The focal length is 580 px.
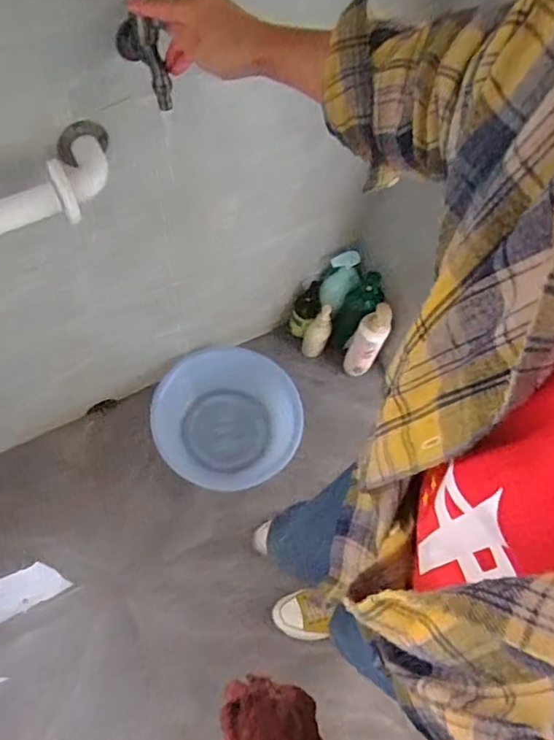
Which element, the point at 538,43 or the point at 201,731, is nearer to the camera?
the point at 538,43

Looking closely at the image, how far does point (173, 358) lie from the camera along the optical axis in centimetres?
138.7

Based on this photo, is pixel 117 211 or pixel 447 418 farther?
pixel 117 211

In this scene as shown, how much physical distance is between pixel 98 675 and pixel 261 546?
43.8 centimetres

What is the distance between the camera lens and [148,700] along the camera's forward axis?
114.3 centimetres

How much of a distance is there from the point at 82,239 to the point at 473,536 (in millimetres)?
771

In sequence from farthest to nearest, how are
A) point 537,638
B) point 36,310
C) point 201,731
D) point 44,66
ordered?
point 201,731
point 36,310
point 44,66
point 537,638

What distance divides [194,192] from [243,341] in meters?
0.605

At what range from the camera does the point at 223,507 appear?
1316 millimetres

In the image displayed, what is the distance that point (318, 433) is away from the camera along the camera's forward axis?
1.434 metres

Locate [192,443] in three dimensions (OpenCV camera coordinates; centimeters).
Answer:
(-20.4, 17.7, 135.3)

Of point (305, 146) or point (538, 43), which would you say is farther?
point (305, 146)

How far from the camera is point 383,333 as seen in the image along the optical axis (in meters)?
1.354

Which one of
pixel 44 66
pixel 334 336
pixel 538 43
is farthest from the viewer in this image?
pixel 334 336

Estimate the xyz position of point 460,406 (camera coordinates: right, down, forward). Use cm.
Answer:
(8.2, 1.7, 27.1)

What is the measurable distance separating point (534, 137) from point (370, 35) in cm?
29.8

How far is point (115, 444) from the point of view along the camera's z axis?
1359mm

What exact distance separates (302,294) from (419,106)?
979 millimetres

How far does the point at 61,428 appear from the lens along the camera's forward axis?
1.356 meters

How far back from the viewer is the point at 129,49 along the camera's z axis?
2.138 ft

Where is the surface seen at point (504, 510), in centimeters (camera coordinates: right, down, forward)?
(8.9, 5.7, 23.5)

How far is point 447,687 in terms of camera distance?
274 mm

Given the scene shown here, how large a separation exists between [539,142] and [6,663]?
4.314 feet
